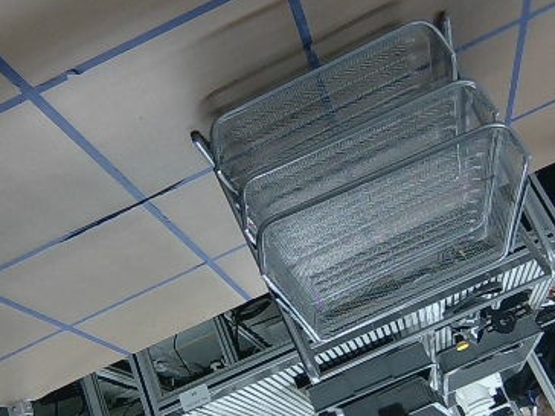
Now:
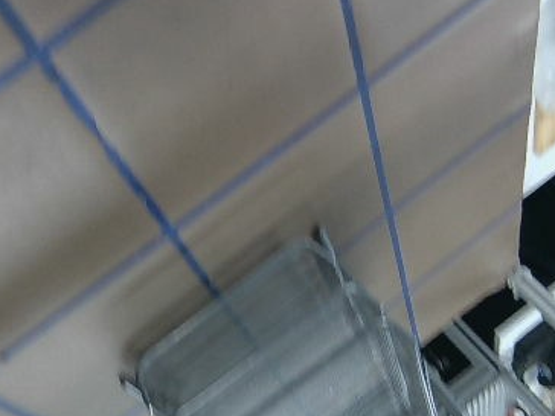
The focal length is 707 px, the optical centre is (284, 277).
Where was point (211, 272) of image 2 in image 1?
[315, 33]
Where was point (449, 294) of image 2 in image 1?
[548, 138]
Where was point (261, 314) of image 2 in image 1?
[354, 100]
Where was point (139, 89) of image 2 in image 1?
out of view
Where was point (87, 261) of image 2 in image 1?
out of view
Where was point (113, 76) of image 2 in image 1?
out of view
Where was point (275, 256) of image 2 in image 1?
[388, 33]
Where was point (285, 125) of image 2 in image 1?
out of view
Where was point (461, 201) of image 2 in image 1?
out of view
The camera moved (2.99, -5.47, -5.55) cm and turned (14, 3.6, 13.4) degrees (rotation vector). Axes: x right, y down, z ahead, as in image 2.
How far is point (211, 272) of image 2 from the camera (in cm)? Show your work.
Match in image 1: (315, 33)
Lens distortion: small
With the camera's turn undone = (315, 33) rotated by (-14, -3.6, -13.4) degrees = (235, 218)
Parallax in y = 218 - 272 = -54 px
Pixels from centre = 218 - 277 = -59 px
Depth = (focal length * move down - pixels from centre * move ahead) / parallax = (707 * (-5.47) - (-59) * (-5.55)) / (-54) = (-3867.29 - 327.45) / (-54) = -4194.74 / (-54) = 77.7 cm
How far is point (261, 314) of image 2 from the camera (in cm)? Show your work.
Match in image 1: (354, 100)
Lens distortion: small
With the camera's turn undone = (354, 100) rotated by (-14, -3.6, -13.4) degrees = (286, 269)
Parallax in y = 269 - 314 = -45 px
Pixels from centre = 269 - 277 = -8 px
Depth = (focal length * move down - pixels from centre * move ahead) / parallax = (707 * (-5.47) - (-8) * (-5.55)) / (-45) = (-3867.29 - 44.4) / (-45) = -3911.69 / (-45) = 86.9 cm
